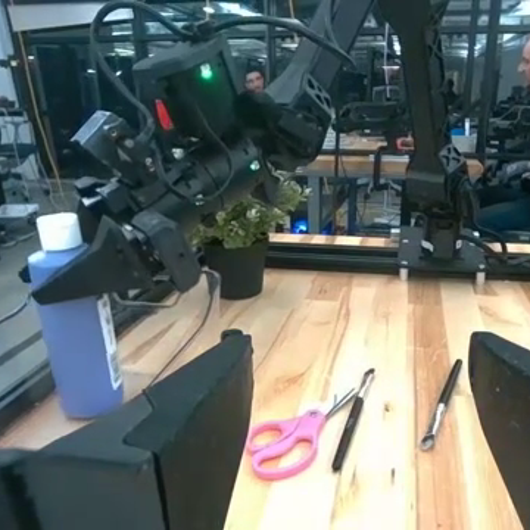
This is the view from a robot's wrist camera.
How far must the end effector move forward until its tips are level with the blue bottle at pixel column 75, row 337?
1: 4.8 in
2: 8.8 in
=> 2
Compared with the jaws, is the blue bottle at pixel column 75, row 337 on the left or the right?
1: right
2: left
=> 2
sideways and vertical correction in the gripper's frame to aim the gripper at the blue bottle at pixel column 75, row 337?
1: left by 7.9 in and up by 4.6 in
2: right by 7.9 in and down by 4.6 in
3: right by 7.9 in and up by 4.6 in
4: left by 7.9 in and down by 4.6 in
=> 4
